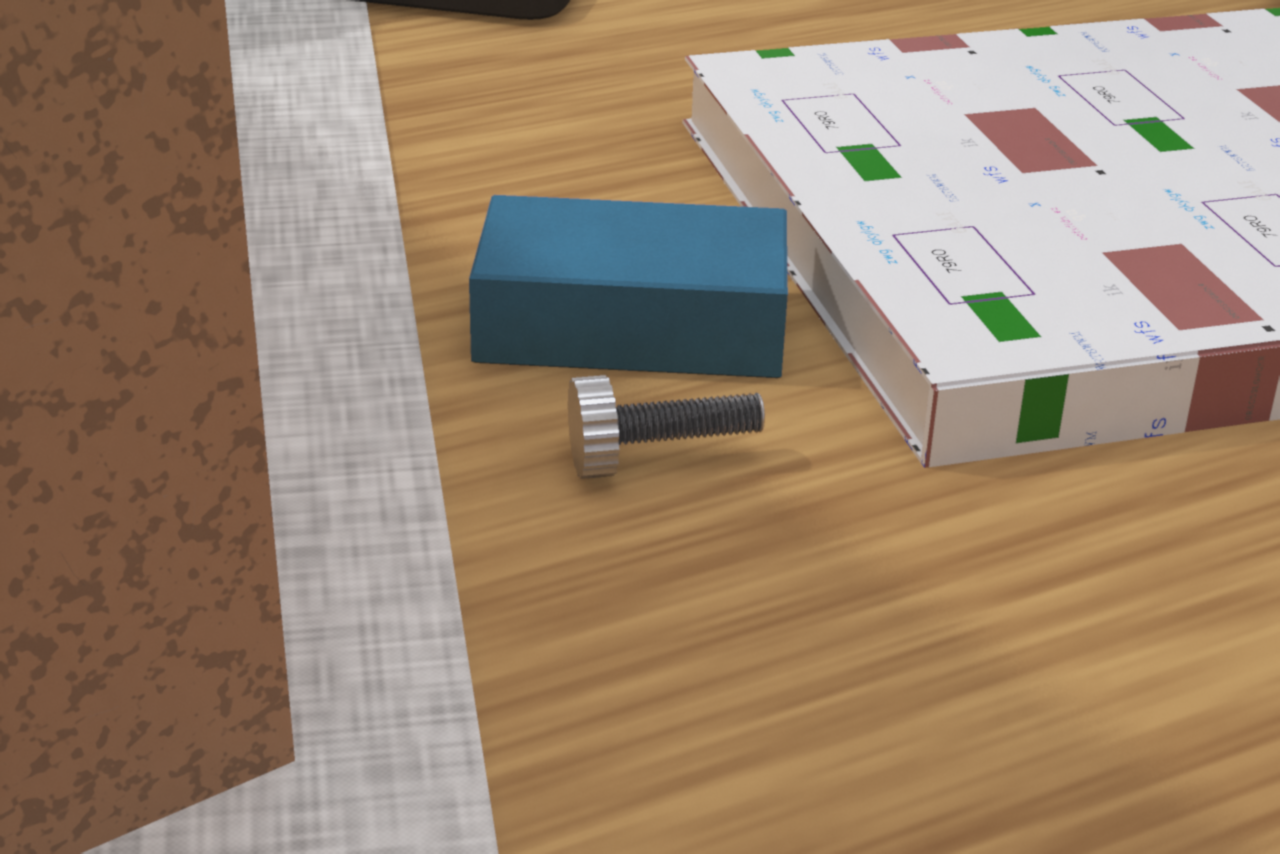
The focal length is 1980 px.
**Question:** What depth would a depth sensor at the camera report for the bolt at column 646, row 422? Use cm.
**Answer:** 37.3 centimeters.

**Question:** Tell me the actual length of the box at column 630, row 286. Use cm.
**Answer:** 6.4 centimeters.

